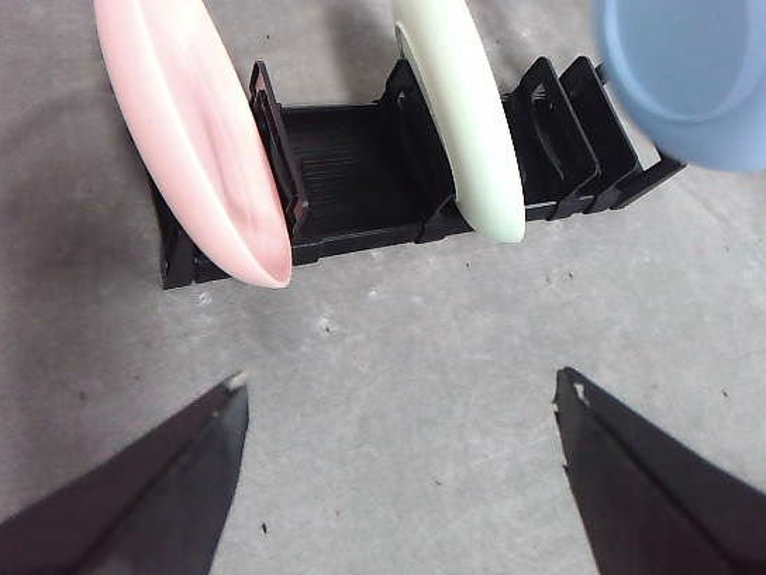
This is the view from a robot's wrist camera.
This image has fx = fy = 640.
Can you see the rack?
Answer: yes
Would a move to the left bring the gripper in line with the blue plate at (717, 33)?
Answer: no
